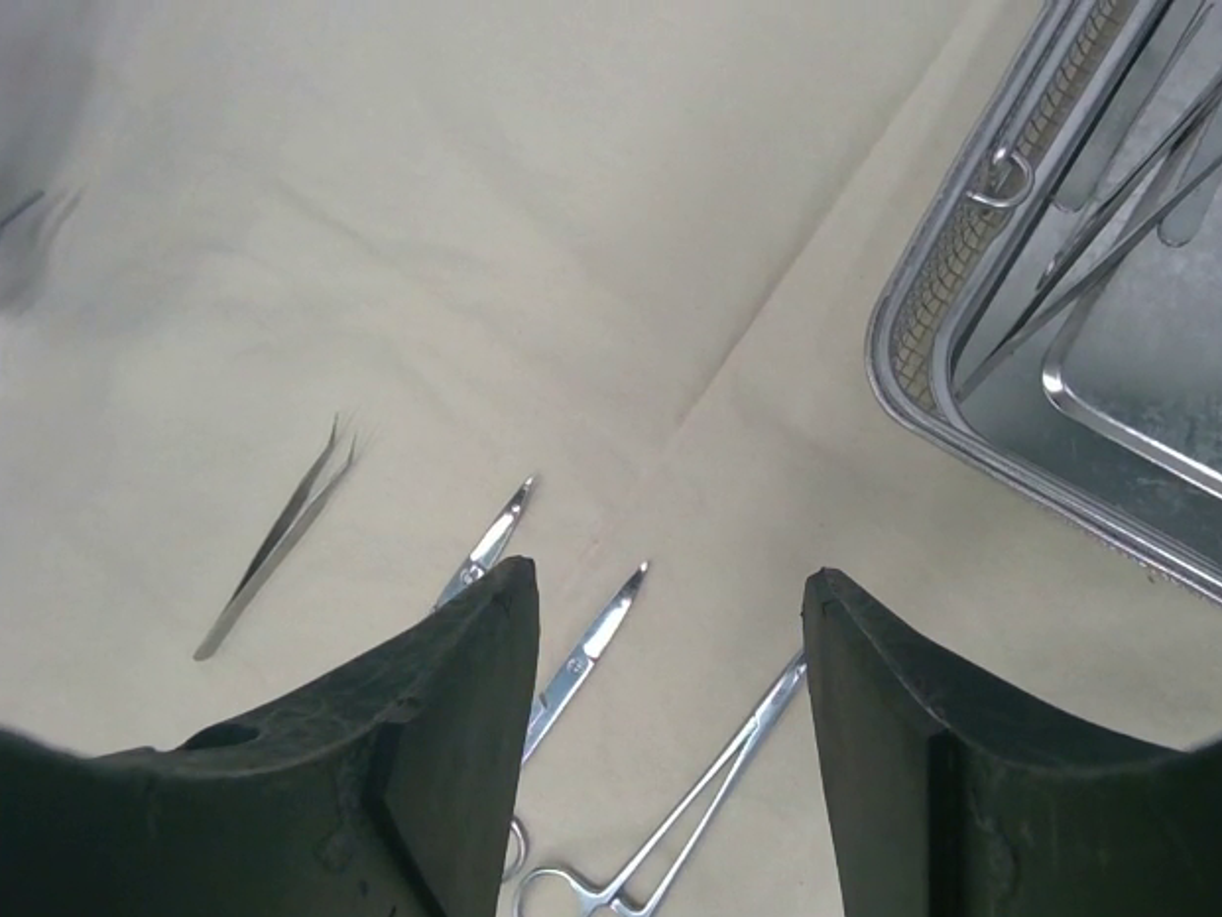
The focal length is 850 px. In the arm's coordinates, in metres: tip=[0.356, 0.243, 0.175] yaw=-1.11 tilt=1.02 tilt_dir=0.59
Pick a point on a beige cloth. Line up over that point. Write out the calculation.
Beige cloth: pixel (512, 227)
Spot straight below the gripper: (771, 592)
Gap right in the image ≈ -0.098 m
Gap up in the image ≈ 0.142 m
Image right, in the arm's axes = (cos(yaw), sin(yaw)) = (cos(-1.11), sin(-1.11)) = (0.445, -0.896)
Image up, in the arm's axes = (-sin(yaw), cos(yaw)) = (0.896, 0.445)
Move = gap right * image right + gap up * image up = -0.098 * (0.445, -0.896) + 0.142 * (0.896, 0.445) = (0.084, 0.151) m
Target = tip + move = (0.356, 0.243) + (0.084, 0.151) = (0.440, 0.394) m
Length of the move = sqrt(0.084^2 + 0.151^2) = 0.173 m
Already lined up (within 0.02 m)? 0.173 >= 0.02, so no
